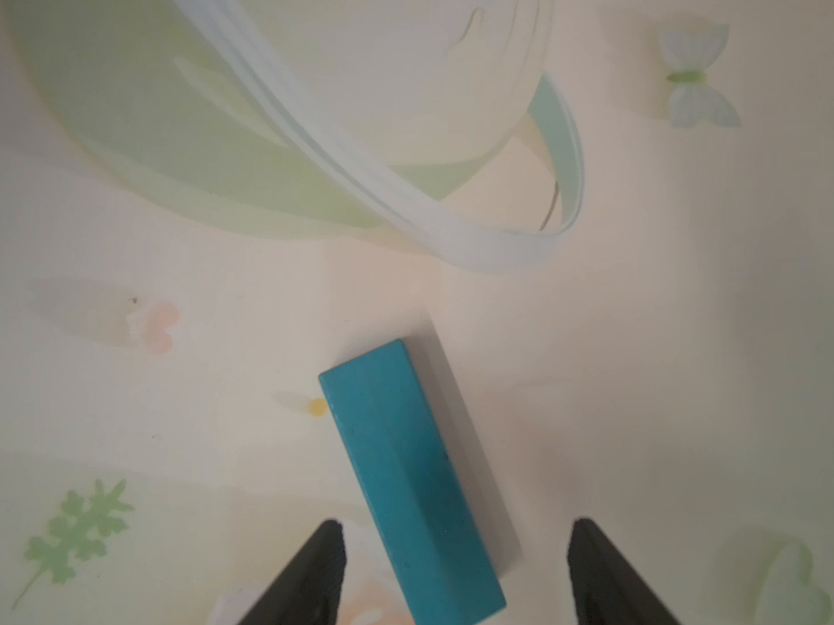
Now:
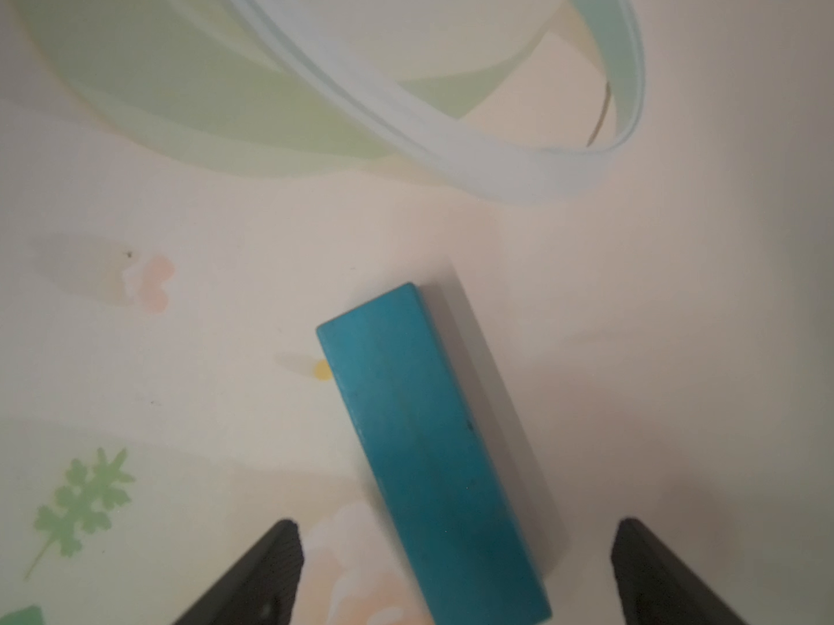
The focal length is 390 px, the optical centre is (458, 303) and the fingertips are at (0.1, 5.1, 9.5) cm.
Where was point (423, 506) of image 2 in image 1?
[406, 523]
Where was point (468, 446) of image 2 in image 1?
[444, 472]
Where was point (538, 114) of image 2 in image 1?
[502, 202]
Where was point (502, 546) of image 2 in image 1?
[470, 552]
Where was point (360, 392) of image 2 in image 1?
[355, 429]
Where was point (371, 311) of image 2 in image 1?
[366, 362]
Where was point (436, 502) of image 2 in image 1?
[417, 519]
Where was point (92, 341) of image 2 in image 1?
[93, 379]
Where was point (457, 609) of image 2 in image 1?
[432, 605]
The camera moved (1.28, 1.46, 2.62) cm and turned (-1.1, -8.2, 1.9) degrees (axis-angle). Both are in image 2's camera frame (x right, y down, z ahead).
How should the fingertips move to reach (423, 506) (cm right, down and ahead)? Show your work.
Same point in image 1: (406, 523)
Lens distortion: small
Without the rotation = (406, 523) rotated by (1.1, 8.2, -1.9) degrees = (469, 512)
Parallax in x = 469 - 423 = 46 px
Pixels from centre = 469 - 458 = 11 px
Depth = (focal length × move right - pixels from centre × move ahead) / parallax = (390 × 1.28 - 11 × 2.62) / 46 = (499.2 - 28.82) / 46 = 470.38 / 46 = 10.2 cm
Right of the camera ≈ -0.9 cm
Down from the camera ≈ 5.0 cm
Offset = (right, down, depth) - fingertips = (-0.9, 5.0, 10.2) - (0.1, 5.1, 9.5) = (-1.0, -0.1, 0.7) cm
Would closing now pinch that exact spot? maybe
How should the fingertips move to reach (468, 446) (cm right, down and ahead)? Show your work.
Same point in image 1: (444, 472)
Lens distortion: small
Without the rotation = (444, 472) rotated by (1.1, 8.2, -1.9) degrees = (505, 464)
Parallax in x = 505 - 468 = 37 px
Pixels from centre = 505 - 458 = 47 px
Depth = (focal length × move right - pixels from centre × move ahead) / parallax = (390 × 1.28 - 47 × 2.62) / 37 = (499.2 - 123.14) / 37 = 376.06 / 37 = 10.2 cm
Right of the camera ≈ 0.3 cm
Down from the camera ≈ 3.5 cm
Offset = (right, down, depth) - fingertips = (0.3, 3.5, 10.2) - (0.1, 5.1, 9.5) = (0.2, -1.6, 0.7) cm
Would closing now pinch that exact spot? maybe
